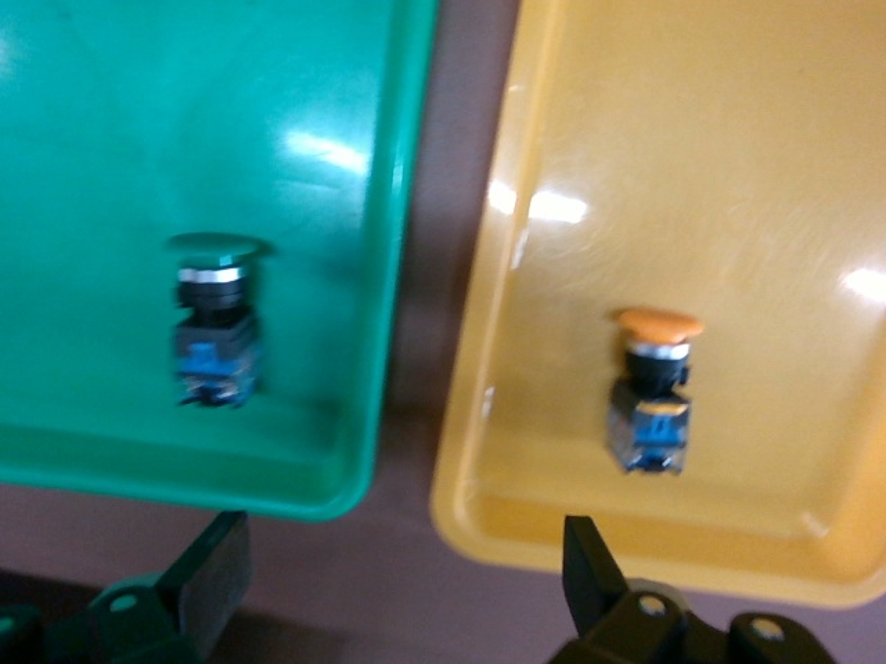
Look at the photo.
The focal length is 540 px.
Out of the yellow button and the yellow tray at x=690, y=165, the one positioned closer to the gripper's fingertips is the yellow button.
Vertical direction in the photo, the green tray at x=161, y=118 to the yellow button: down.
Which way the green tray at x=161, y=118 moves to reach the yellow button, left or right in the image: right.
